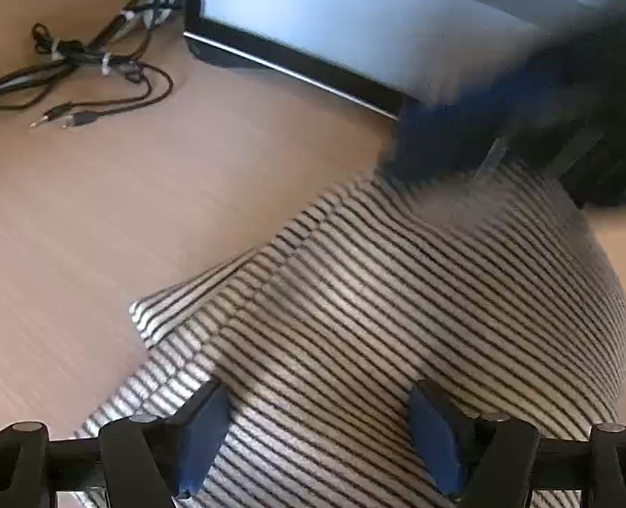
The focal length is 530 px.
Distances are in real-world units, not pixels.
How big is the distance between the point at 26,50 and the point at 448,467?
436 millimetres

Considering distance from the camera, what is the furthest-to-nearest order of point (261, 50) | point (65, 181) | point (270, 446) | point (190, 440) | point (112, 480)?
1. point (261, 50)
2. point (65, 181)
3. point (270, 446)
4. point (190, 440)
5. point (112, 480)

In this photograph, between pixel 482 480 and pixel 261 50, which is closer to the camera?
pixel 482 480

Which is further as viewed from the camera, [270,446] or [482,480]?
[270,446]

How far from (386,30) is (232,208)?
16.4cm

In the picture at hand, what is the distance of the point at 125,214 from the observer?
0.932ft

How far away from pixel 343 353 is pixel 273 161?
214 mm

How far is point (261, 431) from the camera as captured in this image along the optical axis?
0.442ft

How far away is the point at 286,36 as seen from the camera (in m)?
0.39

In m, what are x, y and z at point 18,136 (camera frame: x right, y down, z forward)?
(-0.205, -0.084, 0.324)

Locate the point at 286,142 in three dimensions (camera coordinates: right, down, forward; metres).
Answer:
(-0.018, -0.076, 0.358)

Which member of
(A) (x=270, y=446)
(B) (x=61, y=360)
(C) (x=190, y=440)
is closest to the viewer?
(C) (x=190, y=440)

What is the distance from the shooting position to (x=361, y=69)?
1.207 feet

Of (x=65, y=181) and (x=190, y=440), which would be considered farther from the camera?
(x=65, y=181)

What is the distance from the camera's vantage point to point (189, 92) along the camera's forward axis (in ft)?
1.29

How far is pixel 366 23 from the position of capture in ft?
1.13

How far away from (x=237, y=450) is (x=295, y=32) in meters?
0.33

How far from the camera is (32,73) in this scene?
0.36 metres

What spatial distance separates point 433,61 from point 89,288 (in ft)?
0.84

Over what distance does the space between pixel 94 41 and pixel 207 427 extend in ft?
1.27

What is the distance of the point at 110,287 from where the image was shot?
0.809 ft

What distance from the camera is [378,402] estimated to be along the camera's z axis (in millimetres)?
139

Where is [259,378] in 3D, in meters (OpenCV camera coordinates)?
(-0.015, 0.034, 0.143)
